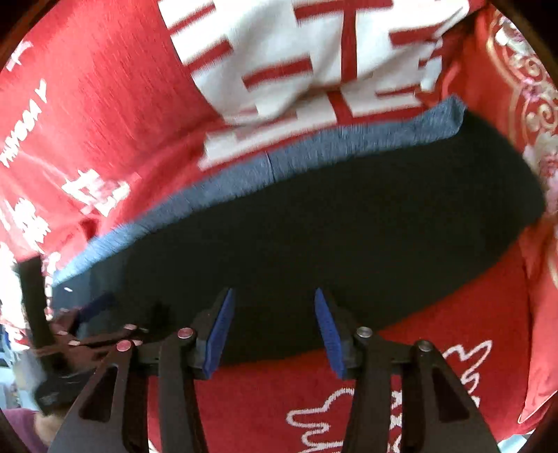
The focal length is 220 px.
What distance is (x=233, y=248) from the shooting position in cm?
17.5

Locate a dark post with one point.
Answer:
(33,300)

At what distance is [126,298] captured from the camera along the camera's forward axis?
0.644 feet

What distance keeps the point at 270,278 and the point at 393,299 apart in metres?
0.09

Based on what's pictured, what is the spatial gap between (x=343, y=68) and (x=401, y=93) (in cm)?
8.5

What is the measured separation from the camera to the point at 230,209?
0.615ft

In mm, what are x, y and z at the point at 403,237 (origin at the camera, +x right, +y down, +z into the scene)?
(93, 1, 135)

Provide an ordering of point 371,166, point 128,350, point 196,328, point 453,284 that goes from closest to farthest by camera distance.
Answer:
point 128,350 < point 196,328 < point 453,284 < point 371,166

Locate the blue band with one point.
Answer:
(279, 160)

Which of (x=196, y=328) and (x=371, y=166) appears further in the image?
(x=371, y=166)

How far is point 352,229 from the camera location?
0.15 meters

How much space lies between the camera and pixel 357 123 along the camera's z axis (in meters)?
0.18

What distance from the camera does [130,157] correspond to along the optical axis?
0.22 metres

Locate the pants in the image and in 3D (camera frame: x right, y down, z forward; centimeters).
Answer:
(331, 237), at (4.2, 0.1, 15.3)

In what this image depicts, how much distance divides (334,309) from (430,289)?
8.3 centimetres

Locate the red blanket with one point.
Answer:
[87,105]

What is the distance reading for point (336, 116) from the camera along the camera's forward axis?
191 mm

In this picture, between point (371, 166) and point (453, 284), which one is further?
point (371, 166)

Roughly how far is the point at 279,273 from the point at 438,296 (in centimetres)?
12.1

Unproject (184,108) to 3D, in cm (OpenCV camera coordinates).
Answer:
(-9.5, -13.5, 18.4)

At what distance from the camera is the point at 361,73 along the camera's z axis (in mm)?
164
